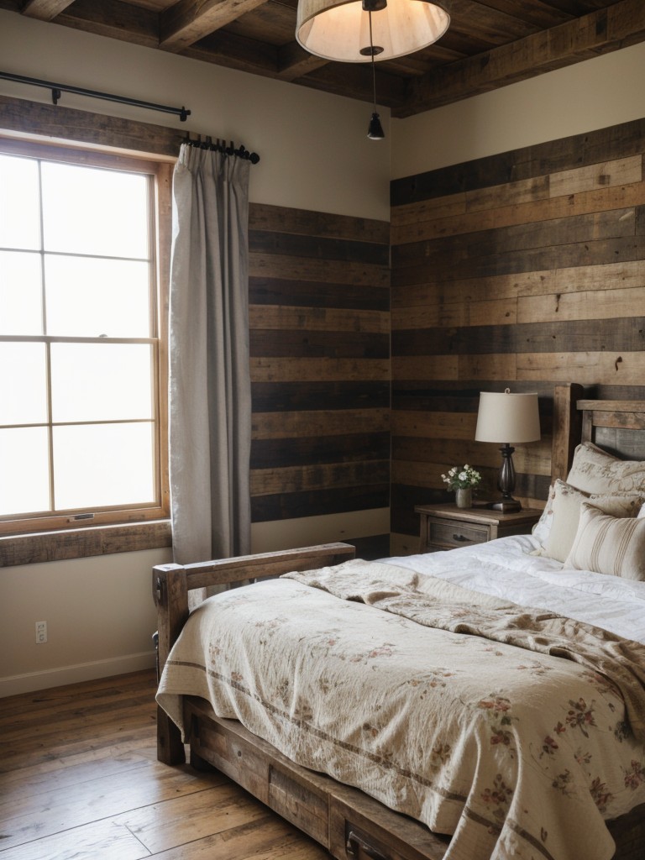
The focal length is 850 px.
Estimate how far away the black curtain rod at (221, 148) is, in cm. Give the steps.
Opposite edges: (186, 138), (260, 158)
Physical span ≈ 40.0 cm
Apparent span = √((260 - 186)² + (158 - 138)²) = 77 px
Depth = focal length × physical span / apparent span = 850 × 40.0 / 77 = 441.6 cm
